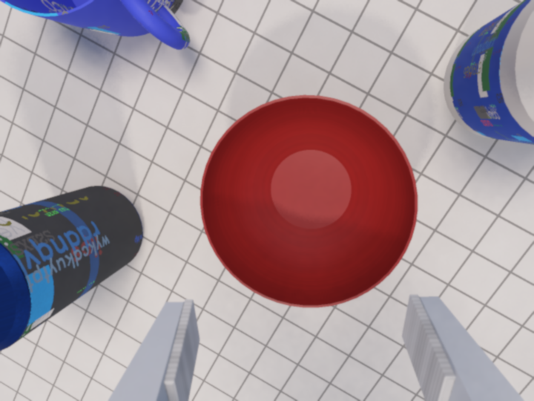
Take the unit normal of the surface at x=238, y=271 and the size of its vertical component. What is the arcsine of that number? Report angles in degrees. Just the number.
5
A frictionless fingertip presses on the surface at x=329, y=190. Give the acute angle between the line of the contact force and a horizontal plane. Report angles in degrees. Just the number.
90
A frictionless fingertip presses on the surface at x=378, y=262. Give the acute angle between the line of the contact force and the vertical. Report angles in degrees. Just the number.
74
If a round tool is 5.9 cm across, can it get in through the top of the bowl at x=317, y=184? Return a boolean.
True
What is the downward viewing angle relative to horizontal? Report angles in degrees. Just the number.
75
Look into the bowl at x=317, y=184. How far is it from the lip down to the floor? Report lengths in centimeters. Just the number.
5.3
